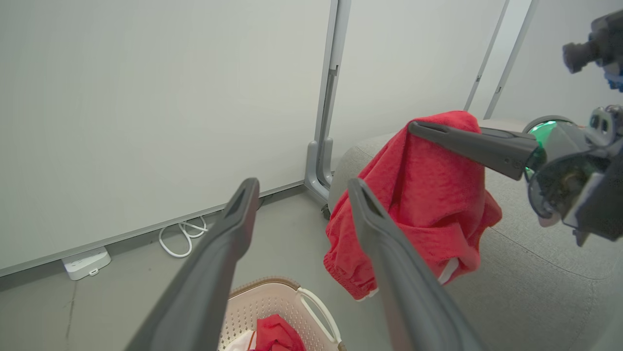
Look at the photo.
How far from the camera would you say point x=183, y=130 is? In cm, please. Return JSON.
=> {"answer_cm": 59.3}
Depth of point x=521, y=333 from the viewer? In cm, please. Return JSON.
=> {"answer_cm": 33.5}
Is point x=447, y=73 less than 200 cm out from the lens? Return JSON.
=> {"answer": true}
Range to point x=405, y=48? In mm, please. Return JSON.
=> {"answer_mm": 911}
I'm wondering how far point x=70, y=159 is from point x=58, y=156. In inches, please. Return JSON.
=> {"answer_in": 0.8}
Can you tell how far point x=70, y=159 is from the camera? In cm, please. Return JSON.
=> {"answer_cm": 48.1}
